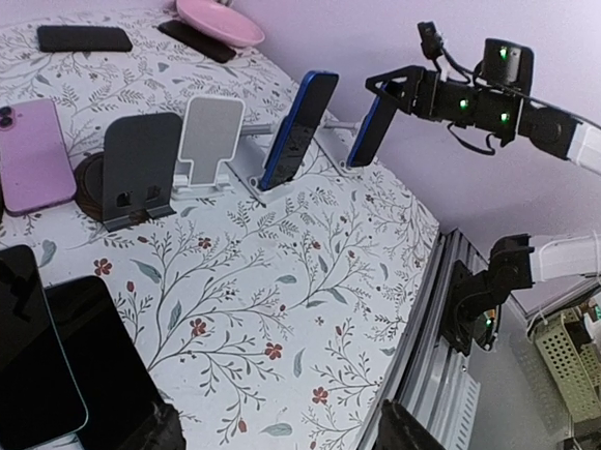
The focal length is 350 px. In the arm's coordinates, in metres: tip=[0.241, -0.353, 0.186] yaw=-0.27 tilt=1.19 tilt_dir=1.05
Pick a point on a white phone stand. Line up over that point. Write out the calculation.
White phone stand: at (212, 118)
Where the gripper would land: (152, 449)
Offset right in the image ≈ -0.019 m, ignoring height (the point only appears right of the landing spot because of the viewpoint)
Offset up in the image ≈ 0.275 m
Image right, in the arm's axes = (cos(yaw), sin(yaw)) = (cos(-0.27), sin(-0.27)) = (0.964, -0.267)
Image up, in the arm's axes = (-sin(yaw), cos(yaw)) = (0.267, 0.964)
Move = offset right · image right + offset up · image up = -0.019 · (0.964, -0.267) + 0.275 · (0.267, 0.964) = (0.055, 0.270) m
New position = tip + move = (0.241, -0.353) + (0.055, 0.270) = (0.296, -0.083) m
Length of the move = √(0.055² + 0.270²) = 0.276 m
Lined up before the move (within 0.02 m)? 0.276 ≥ 0.02, so no
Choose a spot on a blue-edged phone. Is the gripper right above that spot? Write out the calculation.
Blue-edged phone: at (293, 140)
Where the gripper would land: (152, 449)
Offset right in the image ≈ 0.072 m
Offset up in the image ≈ 0.300 m
Image right, in the arm's axes = (cos(yaw), sin(yaw)) = (cos(-0.27), sin(-0.27)) = (0.964, -0.267)
Image up, in the arm's axes = (-sin(yaw), cos(yaw)) = (0.267, 0.964)
Move = offset right · image right + offset up · image up = 0.072 · (0.964, -0.267) + 0.300 · (0.267, 0.964) = (0.150, 0.270) m
New position = tip + move = (0.241, -0.353) + (0.150, 0.270) = (0.391, -0.083) m
Length of the move = √(0.150² + 0.270²) = 0.309 m
Lined up (within 0.02 m)? 0.309 ≥ 0.02, so no
